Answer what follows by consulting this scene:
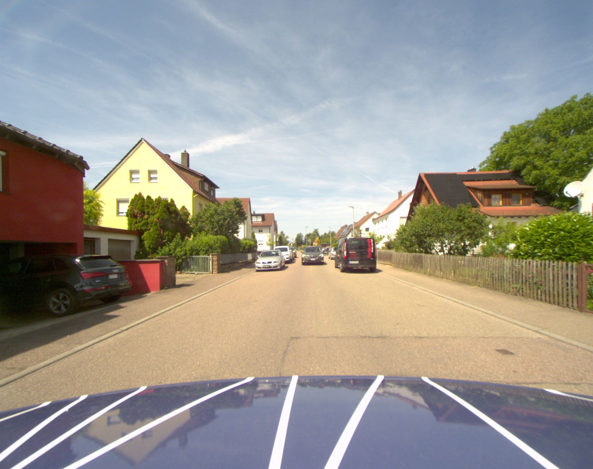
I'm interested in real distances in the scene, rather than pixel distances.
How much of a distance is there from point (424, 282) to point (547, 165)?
77.0 feet

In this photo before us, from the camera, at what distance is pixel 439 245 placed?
12.5m

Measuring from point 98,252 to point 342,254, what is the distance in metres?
12.3

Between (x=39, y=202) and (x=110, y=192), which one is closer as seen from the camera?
(x=39, y=202)

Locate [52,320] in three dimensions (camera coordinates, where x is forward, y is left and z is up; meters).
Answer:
(6.33, 6.26, -2.22)

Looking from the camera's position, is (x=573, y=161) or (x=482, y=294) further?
(x=573, y=161)

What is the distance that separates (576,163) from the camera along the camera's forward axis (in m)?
21.9

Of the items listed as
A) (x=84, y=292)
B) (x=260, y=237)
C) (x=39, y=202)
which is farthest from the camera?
(x=260, y=237)

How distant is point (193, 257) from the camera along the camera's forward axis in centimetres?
1545

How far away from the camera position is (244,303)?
7.56 meters

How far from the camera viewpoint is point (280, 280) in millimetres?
12720

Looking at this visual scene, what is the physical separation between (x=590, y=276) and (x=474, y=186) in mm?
24453

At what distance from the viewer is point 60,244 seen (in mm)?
8655

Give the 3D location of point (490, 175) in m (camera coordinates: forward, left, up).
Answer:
(27.60, -20.81, 6.25)

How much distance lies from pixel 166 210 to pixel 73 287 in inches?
400

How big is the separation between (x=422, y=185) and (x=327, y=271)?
20.4 metres

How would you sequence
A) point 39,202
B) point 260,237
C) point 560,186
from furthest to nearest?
point 260,237
point 560,186
point 39,202

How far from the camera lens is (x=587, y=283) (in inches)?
224

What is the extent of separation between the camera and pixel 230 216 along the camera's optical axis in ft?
58.9

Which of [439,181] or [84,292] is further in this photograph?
[439,181]

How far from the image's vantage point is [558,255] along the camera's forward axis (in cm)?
628

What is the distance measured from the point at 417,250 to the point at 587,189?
8.09m

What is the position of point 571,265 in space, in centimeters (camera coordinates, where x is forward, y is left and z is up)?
(609, -663, -76)
